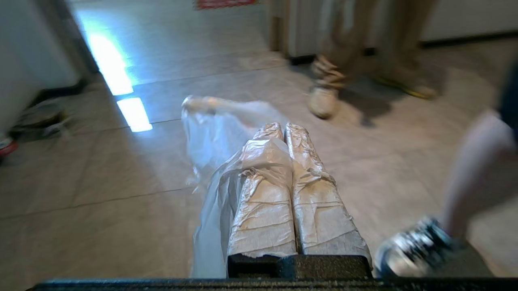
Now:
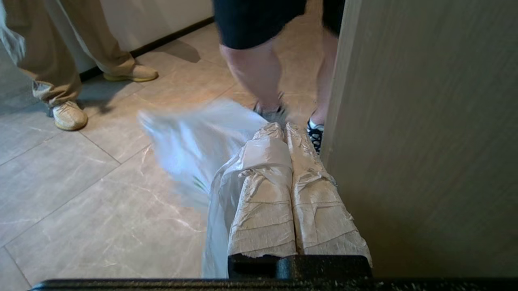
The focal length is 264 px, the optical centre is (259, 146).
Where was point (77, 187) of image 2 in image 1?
[165, 164]
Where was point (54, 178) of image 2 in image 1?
[147, 151]
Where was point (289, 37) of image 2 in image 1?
hidden
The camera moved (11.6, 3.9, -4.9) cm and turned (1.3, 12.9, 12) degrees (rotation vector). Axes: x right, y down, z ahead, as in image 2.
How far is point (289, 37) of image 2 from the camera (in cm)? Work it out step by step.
In image 1: hidden, so can't triangulate
Depth by eye ≈ 188.3 cm
